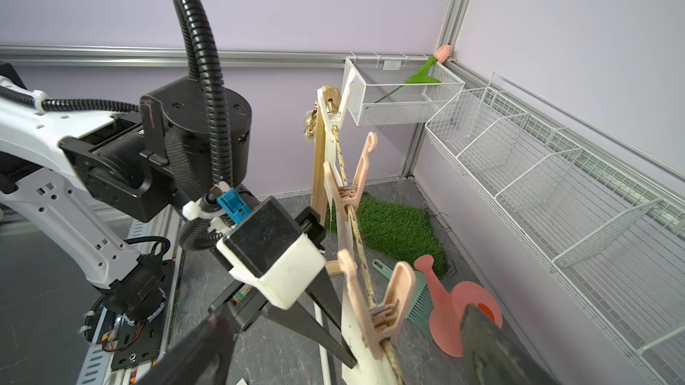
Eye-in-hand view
the pale peg at (389,308) side-to-side offset from the fingertips: 0.9 inches to the right
the pale peg at (389,308) offset from the gripper tips along pointing direction: 1.2 inches
